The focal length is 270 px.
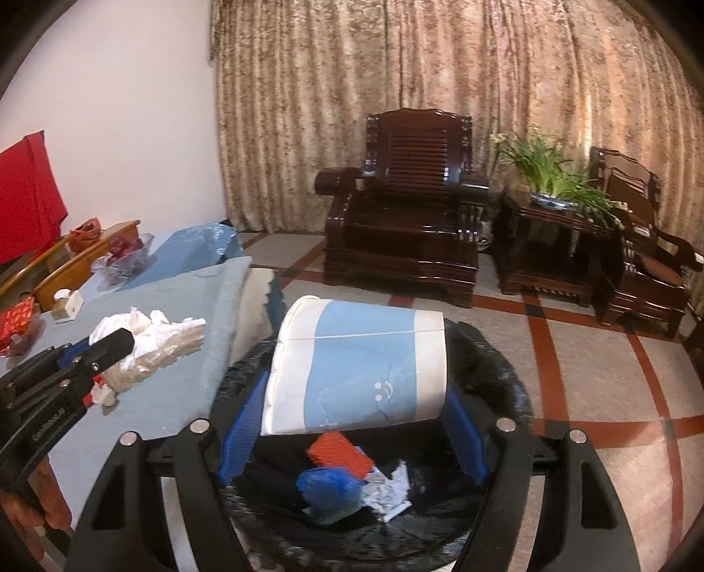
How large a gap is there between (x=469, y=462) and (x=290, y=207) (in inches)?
95.59

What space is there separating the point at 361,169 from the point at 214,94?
72.69 inches

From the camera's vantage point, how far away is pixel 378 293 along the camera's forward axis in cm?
140.2

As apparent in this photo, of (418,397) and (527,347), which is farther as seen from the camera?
(527,347)

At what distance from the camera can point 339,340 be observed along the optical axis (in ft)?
0.366

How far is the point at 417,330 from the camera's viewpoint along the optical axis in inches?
4.18

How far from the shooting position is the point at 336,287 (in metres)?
1.480

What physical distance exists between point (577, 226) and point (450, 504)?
4.633ft

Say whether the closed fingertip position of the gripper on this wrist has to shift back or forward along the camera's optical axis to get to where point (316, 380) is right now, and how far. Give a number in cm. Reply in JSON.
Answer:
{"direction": "back", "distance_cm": 2.6}

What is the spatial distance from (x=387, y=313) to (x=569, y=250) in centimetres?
214.5

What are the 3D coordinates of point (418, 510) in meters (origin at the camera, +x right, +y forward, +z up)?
(0.103, 0.317, -0.328)

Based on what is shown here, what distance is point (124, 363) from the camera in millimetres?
127

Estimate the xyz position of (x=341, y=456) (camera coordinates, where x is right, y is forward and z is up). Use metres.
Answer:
(-0.018, 0.395, -0.261)

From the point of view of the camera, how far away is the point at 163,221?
175.5 cm

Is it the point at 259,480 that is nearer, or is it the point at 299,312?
the point at 299,312

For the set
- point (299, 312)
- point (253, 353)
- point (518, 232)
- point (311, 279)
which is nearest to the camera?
point (299, 312)

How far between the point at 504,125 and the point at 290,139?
1652mm

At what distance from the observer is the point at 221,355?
33.6 cm

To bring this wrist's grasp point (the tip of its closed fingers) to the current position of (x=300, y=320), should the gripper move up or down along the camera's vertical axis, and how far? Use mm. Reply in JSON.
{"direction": "up", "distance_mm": 27}

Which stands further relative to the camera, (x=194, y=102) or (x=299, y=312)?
(x=194, y=102)

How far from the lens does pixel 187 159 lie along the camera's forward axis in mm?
1829

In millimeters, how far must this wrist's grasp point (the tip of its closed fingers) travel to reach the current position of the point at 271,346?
225

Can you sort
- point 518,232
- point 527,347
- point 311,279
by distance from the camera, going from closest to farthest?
point 527,347
point 518,232
point 311,279

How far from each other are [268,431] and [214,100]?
2.982 metres

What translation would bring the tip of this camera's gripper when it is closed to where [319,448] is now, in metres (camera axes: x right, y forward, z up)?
(-0.056, 0.271, -0.212)

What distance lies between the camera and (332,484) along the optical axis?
0.329 metres

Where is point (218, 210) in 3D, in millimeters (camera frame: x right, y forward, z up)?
(-1340, 2356, 891)
